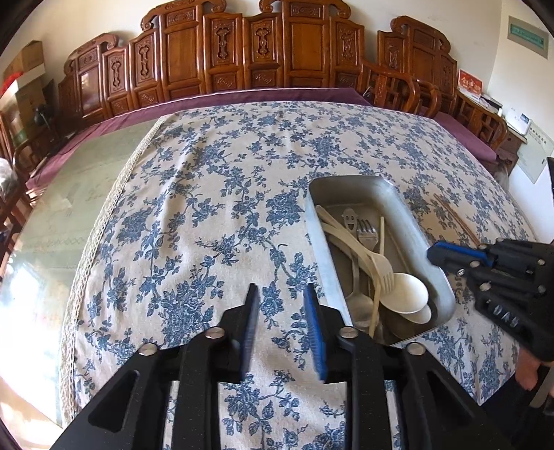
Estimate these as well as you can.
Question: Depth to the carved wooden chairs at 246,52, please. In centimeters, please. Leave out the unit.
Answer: 96.2

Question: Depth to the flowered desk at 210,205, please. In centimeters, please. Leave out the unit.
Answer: 31.8

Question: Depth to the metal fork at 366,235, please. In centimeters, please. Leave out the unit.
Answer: 25.8

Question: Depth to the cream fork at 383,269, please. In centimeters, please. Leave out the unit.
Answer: 21.6

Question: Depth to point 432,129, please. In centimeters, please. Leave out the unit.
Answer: 58.0

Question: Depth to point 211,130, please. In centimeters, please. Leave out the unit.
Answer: 48.0

